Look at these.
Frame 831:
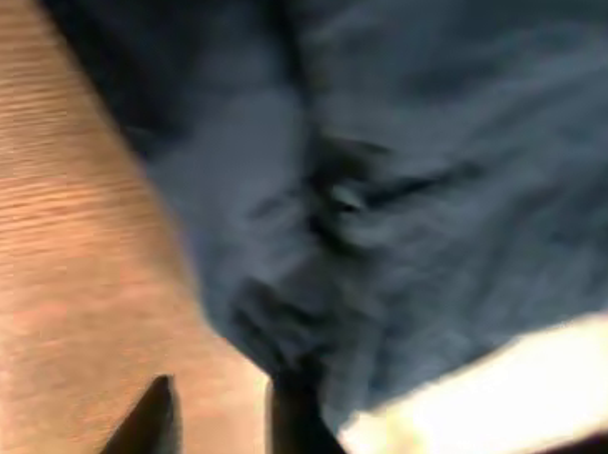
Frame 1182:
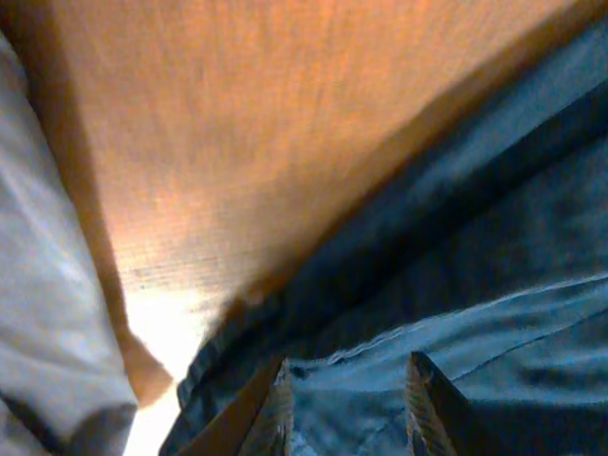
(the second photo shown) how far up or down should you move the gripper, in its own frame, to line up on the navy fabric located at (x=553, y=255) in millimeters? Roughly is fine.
up 4 mm

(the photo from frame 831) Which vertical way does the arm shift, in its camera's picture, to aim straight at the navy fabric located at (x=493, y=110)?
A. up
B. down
A. up

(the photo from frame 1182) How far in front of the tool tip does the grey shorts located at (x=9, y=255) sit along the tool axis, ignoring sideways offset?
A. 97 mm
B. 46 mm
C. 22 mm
B. 46 mm

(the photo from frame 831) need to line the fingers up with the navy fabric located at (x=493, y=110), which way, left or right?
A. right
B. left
A. right

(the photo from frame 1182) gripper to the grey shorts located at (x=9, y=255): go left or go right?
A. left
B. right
A. left

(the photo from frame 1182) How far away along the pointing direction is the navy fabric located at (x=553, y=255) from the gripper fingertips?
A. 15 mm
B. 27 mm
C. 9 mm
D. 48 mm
D. 48 mm

